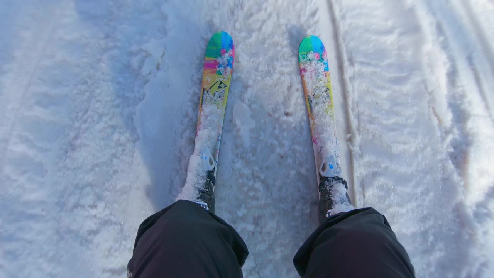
What's the depth of the colorful ski at pixel x=322, y=127 in this frame? Roughly is fine.

100 cm

How wide is the black ski boot at pixel x=333, y=196, for grasping purposes? Roughly is fine.

10 cm

which one is more distant the pant leg at pixel x=186, y=244 or the black ski boot at pixel x=333, y=196

the black ski boot

